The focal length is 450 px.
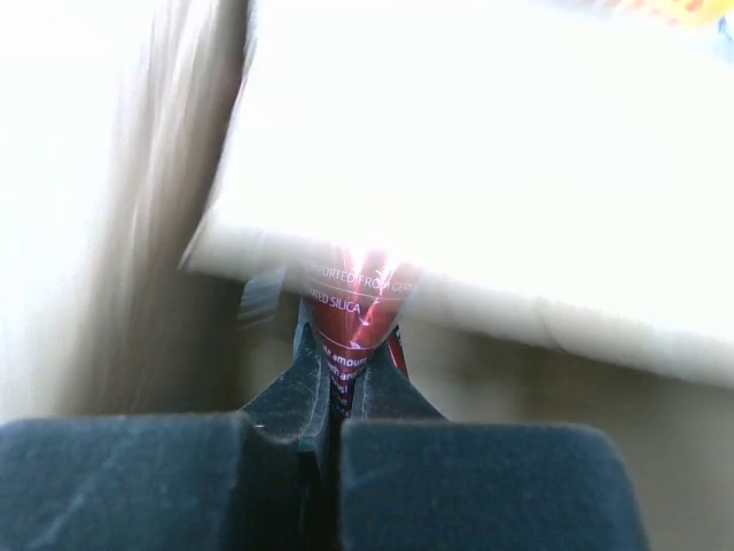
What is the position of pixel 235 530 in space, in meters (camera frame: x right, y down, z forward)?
(-0.011, 0.022, 0.038)

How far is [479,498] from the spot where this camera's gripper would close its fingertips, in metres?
0.119

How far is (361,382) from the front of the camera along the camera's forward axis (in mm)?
97

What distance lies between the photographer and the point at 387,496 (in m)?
0.031

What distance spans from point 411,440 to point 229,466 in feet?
0.049

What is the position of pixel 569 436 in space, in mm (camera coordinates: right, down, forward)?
(15, 12, 34)

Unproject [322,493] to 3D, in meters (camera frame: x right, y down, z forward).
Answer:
(-0.008, 0.034, 0.072)

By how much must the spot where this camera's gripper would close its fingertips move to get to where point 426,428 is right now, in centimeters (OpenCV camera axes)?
(1.0, -0.8, -11.4)

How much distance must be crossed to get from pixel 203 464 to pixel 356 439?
0.011m

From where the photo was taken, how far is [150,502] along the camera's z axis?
31mm

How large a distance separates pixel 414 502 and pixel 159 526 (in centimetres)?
1.7

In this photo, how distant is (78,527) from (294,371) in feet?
0.244

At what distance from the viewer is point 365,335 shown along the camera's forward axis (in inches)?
4.35

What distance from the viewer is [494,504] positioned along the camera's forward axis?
0.031 meters

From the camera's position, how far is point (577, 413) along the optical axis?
1.132ft

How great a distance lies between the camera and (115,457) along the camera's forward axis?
0.033m

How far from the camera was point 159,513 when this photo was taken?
0.031 meters

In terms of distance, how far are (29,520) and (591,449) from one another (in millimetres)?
40

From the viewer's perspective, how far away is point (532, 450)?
1.31 inches

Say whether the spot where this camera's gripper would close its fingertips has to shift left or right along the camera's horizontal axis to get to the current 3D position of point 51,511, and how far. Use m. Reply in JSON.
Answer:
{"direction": "left", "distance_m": 0.016}
